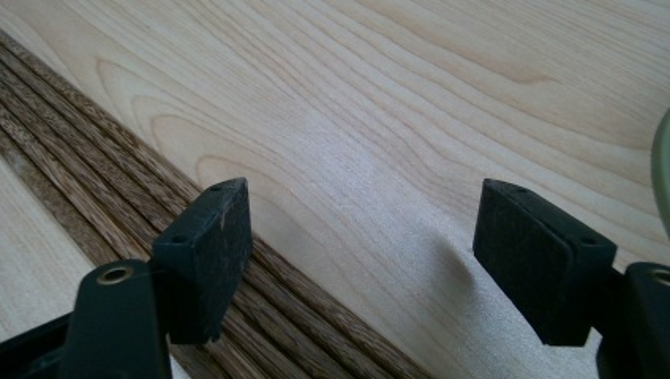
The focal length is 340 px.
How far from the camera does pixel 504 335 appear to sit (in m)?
0.100

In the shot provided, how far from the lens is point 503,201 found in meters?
0.082

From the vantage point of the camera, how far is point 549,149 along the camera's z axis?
0.131 metres

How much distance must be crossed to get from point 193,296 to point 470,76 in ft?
0.454

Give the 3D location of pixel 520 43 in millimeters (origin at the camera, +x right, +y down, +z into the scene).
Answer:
(87, -68, 159)

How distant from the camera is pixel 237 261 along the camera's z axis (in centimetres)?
8.3

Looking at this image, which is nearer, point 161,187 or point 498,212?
point 498,212

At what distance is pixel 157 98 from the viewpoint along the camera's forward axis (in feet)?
0.465

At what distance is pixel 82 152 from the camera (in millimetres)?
127

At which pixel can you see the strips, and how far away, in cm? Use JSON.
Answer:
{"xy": [81, 142], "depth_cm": 13.0}

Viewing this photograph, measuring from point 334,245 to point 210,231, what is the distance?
51mm

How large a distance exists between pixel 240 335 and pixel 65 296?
0.057 m

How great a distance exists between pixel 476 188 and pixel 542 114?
1.90 inches

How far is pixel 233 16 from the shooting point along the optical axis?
16.7 cm

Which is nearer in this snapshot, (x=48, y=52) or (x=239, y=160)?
(x=239, y=160)

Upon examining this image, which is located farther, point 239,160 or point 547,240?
point 239,160

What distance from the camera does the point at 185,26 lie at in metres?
0.163

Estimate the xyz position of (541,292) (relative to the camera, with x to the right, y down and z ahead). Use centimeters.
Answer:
(4.2, 2.1, 7.0)
